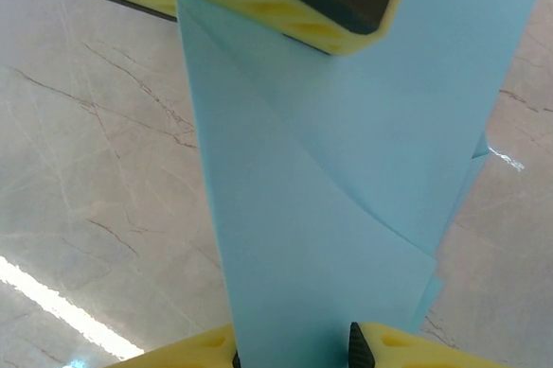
How far off is the paper at (x=312, y=238) from the hand's fingertips? (Unit: inches) Format: JSON

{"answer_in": 1.2}

